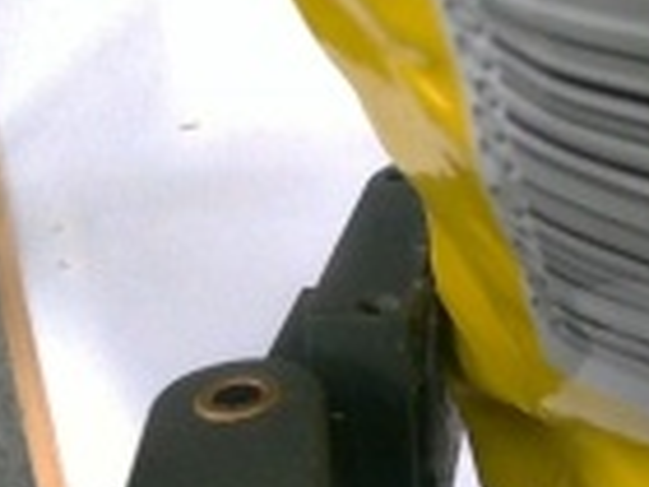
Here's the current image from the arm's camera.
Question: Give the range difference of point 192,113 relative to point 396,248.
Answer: Roughly 15.3 centimeters farther from the camera.

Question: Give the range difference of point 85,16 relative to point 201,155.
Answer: Roughly 4.1 centimeters farther from the camera.

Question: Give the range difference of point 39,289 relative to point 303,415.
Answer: Roughly 15.2 centimeters farther from the camera.

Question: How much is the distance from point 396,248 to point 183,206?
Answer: I'd say 14.2 centimeters.

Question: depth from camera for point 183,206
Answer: It's roughly 22.8 centimeters from the lens.

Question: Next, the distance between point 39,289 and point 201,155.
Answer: The distance is about 4.3 centimeters.

